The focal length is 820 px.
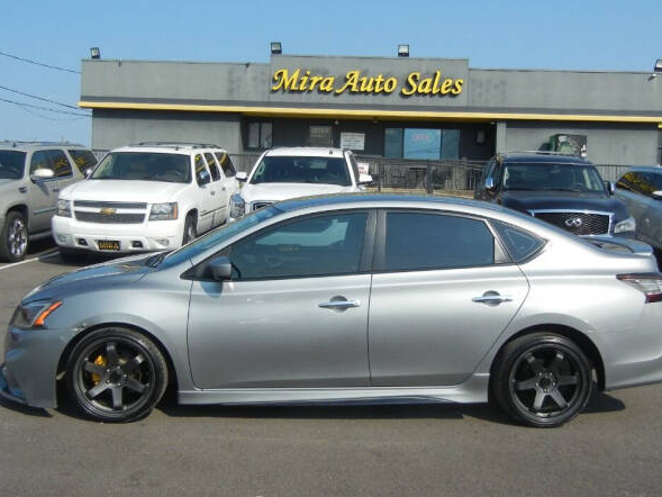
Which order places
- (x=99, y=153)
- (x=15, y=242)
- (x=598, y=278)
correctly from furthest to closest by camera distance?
(x=99, y=153) > (x=15, y=242) > (x=598, y=278)

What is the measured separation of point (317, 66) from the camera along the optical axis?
31932 mm

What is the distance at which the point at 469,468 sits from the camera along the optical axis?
16.5 ft

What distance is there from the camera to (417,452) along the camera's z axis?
5296 mm

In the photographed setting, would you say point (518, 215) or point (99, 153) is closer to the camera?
point (518, 215)

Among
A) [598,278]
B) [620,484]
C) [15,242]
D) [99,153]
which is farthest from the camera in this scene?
[99,153]

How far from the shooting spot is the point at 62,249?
41.3ft

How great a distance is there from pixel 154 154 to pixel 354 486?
10164mm

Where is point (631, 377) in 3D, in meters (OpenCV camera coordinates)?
(2.08, 0.89, 5.73)

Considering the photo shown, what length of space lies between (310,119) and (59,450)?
29.1 meters

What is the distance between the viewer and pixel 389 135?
109ft

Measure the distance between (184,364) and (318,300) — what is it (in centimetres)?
99

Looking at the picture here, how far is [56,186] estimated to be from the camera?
580 inches

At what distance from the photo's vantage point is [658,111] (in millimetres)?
31713

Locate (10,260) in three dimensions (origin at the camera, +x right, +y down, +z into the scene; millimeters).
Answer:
(-5143, 188, 13211)

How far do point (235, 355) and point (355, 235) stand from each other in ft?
3.84

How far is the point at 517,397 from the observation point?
5694mm

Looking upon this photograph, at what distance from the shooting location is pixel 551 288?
5.65m

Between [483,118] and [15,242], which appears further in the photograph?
[483,118]

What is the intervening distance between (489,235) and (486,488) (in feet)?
6.04

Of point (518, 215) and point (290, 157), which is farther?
point (290, 157)

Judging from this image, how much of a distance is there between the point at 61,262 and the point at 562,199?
26.3ft

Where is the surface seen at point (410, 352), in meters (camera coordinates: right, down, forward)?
(0.54, 0.70, 5.55)
